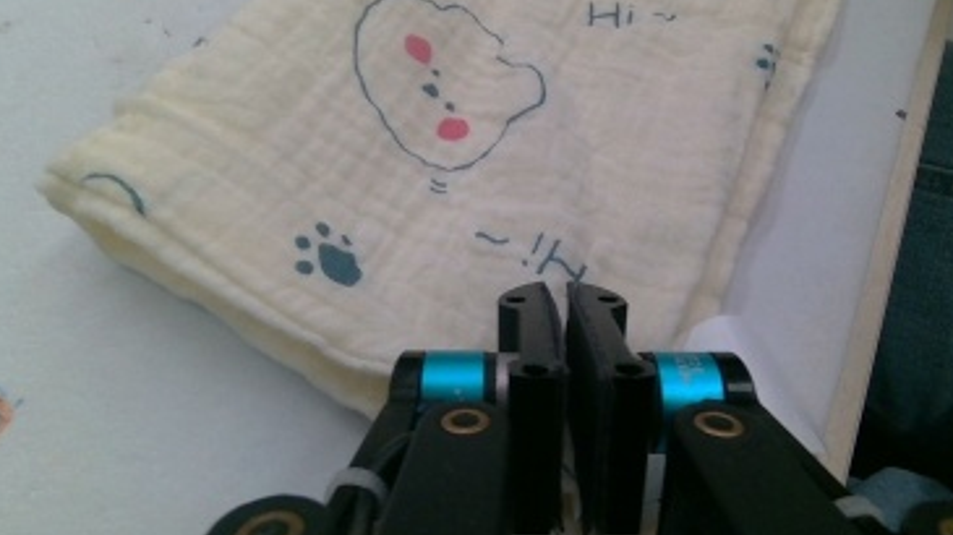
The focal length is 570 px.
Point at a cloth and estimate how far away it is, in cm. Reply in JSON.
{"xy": [471, 189], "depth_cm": 13.0}
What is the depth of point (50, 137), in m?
0.157
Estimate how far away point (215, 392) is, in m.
0.115
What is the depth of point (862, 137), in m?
0.153
